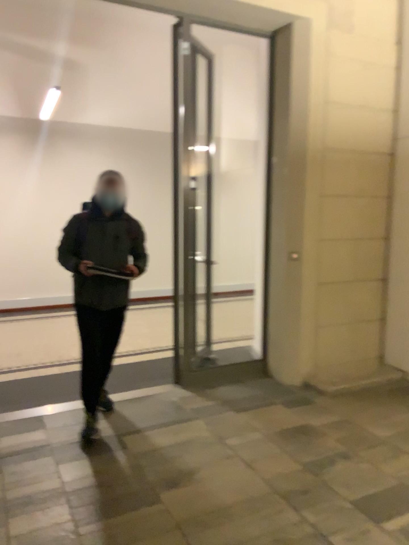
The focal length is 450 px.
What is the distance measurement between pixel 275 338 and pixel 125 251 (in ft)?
5.78

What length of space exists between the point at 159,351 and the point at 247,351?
2.98 feet

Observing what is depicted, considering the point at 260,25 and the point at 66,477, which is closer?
the point at 66,477

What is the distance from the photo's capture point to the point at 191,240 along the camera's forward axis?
3777mm

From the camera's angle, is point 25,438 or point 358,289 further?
point 358,289

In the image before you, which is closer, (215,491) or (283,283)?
(215,491)

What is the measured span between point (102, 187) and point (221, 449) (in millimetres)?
1934

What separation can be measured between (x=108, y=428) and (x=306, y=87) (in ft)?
10.2

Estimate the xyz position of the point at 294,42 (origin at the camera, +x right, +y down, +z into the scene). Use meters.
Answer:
(0.76, -1.88, 3.79)

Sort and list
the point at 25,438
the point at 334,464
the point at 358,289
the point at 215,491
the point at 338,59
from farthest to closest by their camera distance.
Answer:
the point at 358,289, the point at 338,59, the point at 25,438, the point at 334,464, the point at 215,491

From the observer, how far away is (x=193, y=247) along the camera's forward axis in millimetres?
3775

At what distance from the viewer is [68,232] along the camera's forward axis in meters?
3.25

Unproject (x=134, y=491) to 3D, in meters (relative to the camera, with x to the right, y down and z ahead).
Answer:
(-0.38, 1.23, 2.47)

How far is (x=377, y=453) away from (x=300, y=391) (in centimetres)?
104

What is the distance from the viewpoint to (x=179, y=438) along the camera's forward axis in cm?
306

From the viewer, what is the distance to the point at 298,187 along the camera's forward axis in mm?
3914

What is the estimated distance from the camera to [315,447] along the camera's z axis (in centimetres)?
295

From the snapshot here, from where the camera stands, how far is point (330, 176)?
387cm

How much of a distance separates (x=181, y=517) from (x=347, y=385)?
7.54 feet

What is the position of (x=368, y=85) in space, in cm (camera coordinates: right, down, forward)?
(144, -159, 394)

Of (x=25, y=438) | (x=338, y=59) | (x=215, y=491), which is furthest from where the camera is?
(x=338, y=59)

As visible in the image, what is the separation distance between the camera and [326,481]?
258cm

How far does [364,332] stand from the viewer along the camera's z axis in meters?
4.22
